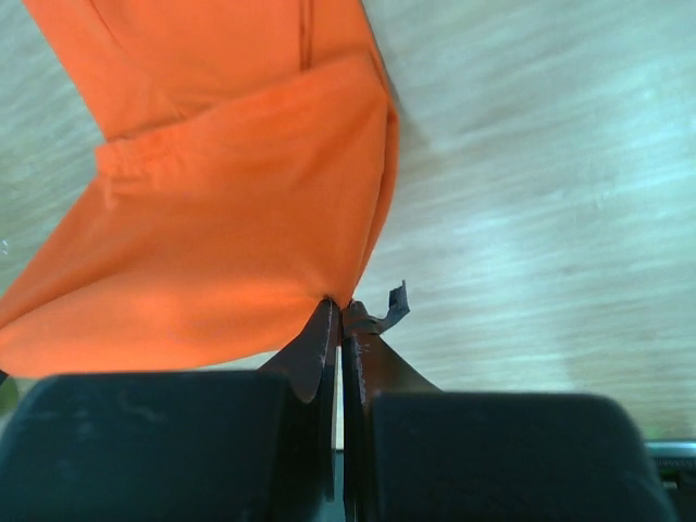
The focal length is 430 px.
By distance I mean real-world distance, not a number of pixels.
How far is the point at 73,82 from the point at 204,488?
383 mm

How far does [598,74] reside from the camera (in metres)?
0.211

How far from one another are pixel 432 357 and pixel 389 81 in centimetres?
18.7

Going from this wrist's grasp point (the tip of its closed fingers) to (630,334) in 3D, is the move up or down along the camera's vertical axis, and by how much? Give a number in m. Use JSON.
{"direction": "down", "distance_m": 0.026}

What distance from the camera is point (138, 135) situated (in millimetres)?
303

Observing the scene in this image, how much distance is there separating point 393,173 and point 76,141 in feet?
0.876

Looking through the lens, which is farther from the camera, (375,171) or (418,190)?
(418,190)

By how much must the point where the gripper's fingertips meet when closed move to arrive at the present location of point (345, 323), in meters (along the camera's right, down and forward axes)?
(0.002, 0.000, -0.029)

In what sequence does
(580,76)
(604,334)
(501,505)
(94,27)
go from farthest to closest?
(94,27), (604,334), (580,76), (501,505)

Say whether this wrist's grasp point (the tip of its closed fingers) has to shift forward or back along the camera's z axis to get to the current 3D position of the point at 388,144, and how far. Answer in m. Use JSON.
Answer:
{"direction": "forward", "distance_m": 0.101}

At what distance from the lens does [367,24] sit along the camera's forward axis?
23.6 cm

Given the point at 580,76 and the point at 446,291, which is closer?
the point at 580,76

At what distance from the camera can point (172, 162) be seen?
0.964ft

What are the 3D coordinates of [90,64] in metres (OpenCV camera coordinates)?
(-0.189, -0.143, 0.307)

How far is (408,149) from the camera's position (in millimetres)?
257

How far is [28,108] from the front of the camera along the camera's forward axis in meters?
0.347

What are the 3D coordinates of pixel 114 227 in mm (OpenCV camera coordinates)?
(-160, -22, 289)

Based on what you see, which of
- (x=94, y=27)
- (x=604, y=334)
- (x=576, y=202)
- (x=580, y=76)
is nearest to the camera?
(x=580, y=76)

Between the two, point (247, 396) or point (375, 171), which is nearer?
point (247, 396)

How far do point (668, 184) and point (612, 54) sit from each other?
72 millimetres

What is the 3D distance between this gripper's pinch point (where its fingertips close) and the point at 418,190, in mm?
138

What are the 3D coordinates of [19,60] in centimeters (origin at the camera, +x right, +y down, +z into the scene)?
(-26.0, -15.8, 33.2)

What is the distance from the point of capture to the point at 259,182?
0.270m

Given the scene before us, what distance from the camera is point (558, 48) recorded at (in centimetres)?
21.3

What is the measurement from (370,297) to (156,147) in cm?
18.4

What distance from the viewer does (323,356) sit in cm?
9.4

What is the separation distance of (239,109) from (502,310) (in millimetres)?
212
